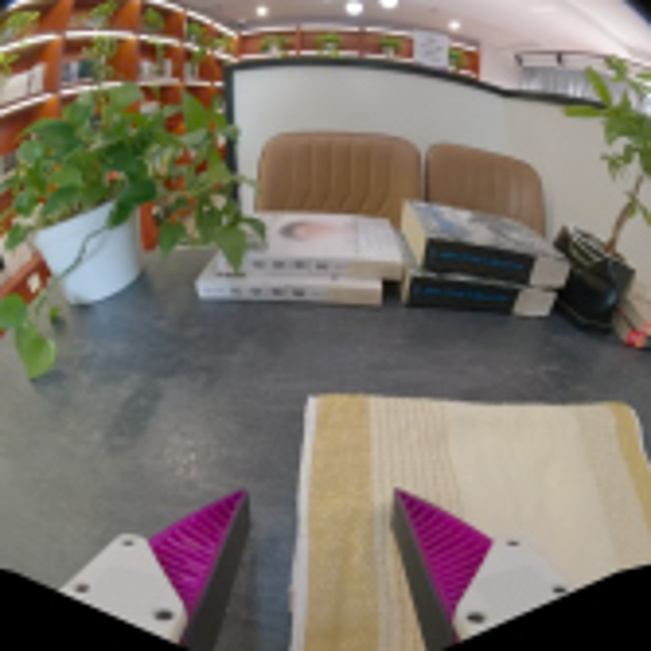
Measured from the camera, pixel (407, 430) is 0.230 m away.
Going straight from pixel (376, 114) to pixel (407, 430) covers 1.318 m.
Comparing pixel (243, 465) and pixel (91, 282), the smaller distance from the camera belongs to pixel (243, 465).
